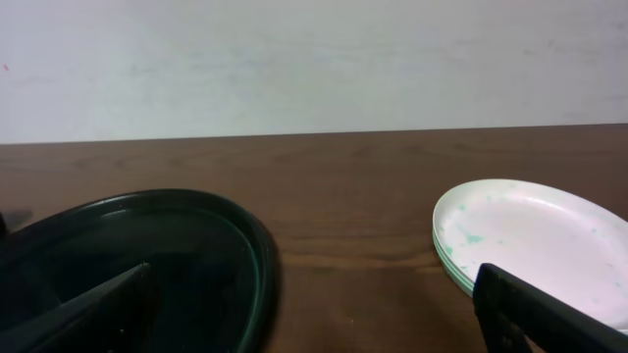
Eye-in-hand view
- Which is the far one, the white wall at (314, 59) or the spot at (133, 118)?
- The spot at (133, 118)
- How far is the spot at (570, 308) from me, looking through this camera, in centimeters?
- Approx. 6.7 cm
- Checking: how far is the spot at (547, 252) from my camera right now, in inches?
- Approx. 11.8 in
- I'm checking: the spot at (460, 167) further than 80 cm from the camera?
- No
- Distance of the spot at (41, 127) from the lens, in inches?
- Approx. 27.0 in
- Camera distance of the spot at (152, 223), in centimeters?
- Approx. 40.2 cm
